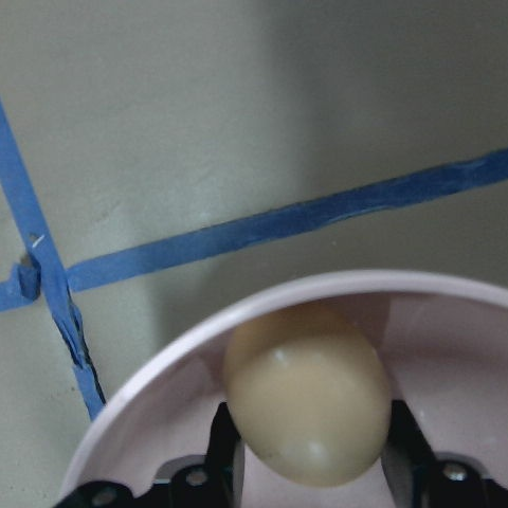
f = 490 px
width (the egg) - 0.04 m
